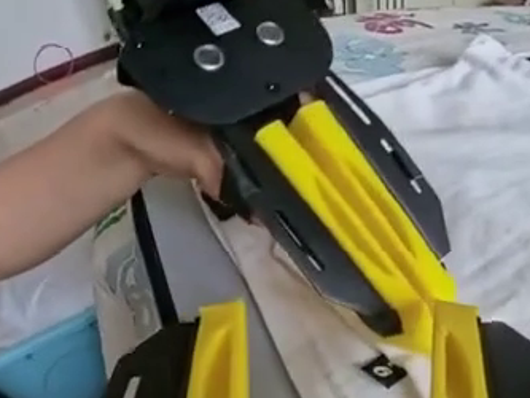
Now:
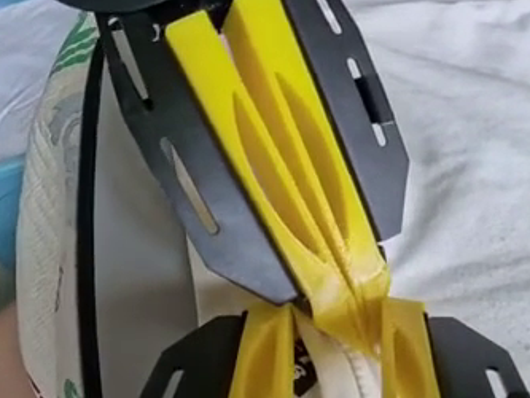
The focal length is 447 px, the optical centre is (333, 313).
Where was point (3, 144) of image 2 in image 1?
[48, 313]
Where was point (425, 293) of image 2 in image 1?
[470, 293]
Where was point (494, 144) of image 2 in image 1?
[474, 172]
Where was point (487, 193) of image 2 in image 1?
[484, 204]
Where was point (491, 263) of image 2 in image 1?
[505, 251]
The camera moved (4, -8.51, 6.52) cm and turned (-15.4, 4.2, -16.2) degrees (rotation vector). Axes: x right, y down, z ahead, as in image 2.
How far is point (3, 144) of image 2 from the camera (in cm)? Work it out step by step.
Same point in image 1: (48, 313)
Lens distortion: too large to triangulate
Depth by eye ≈ 95.7 cm
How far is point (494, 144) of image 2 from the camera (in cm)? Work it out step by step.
Same point in image 1: (474, 172)
Lens distortion: too large to triangulate
Depth by eye ≈ 39.7 cm
